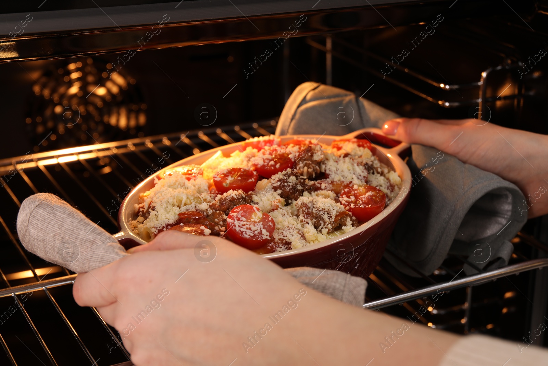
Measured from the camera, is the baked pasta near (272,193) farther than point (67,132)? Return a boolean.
False
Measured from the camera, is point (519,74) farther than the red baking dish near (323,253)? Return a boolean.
True
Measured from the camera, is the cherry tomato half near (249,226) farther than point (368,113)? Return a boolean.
False
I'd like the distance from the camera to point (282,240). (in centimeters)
About 54.7 centimeters.
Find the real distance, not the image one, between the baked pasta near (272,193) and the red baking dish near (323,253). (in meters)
About 0.084 meters.
